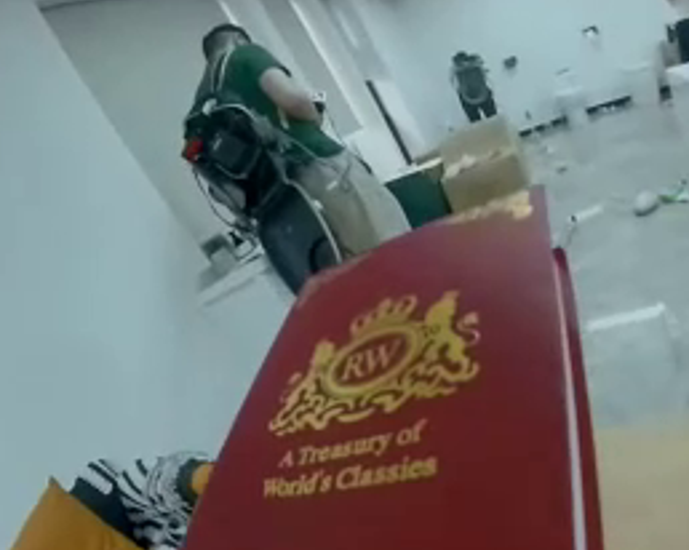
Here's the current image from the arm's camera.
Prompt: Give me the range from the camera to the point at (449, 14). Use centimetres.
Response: It's 470.1 centimetres away.

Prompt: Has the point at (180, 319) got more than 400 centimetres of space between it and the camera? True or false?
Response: false

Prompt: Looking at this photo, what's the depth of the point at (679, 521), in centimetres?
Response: About 32.1 centimetres from the camera.

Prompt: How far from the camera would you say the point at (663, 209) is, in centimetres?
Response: Looks like 183.2 centimetres.

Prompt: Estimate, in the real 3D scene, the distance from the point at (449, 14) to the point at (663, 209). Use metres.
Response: Just about 4.038 metres.

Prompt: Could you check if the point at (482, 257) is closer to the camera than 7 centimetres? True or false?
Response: false

